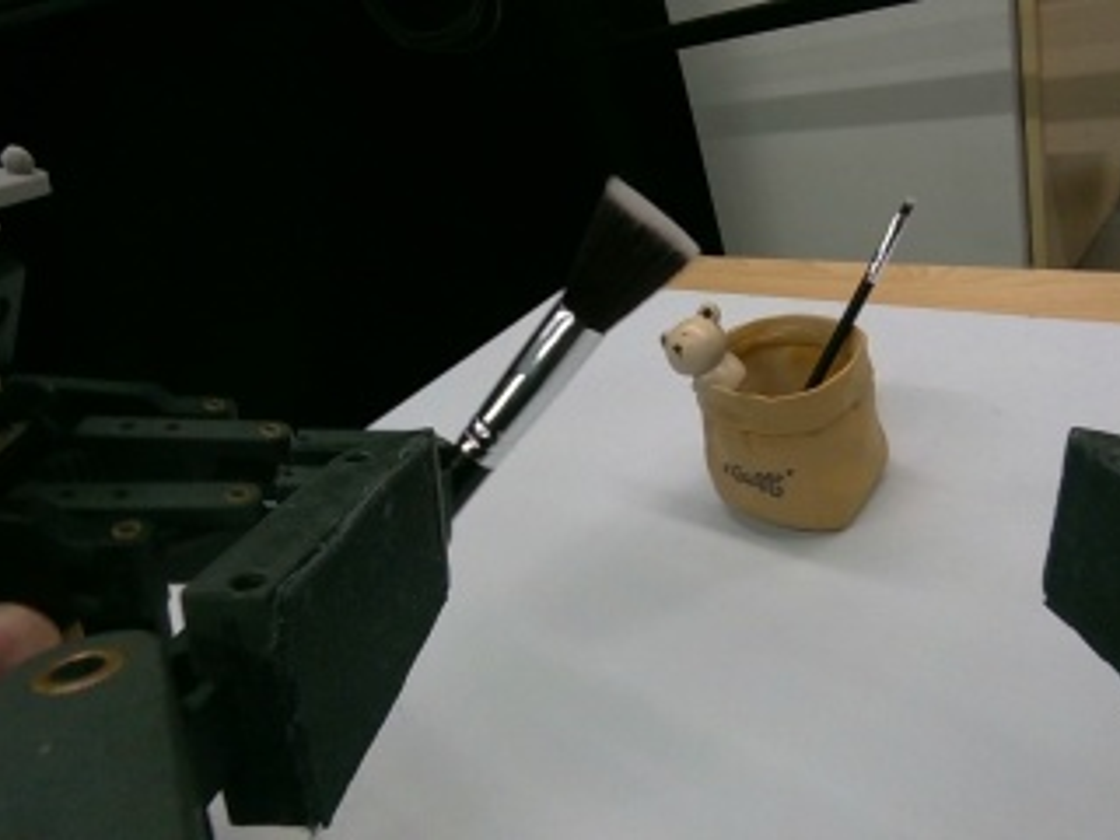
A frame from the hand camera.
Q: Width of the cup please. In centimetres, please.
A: 7.5 centimeters
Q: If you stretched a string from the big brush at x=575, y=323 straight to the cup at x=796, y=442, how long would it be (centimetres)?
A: 15.7 centimeters
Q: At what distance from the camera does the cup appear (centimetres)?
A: 31.7 centimeters
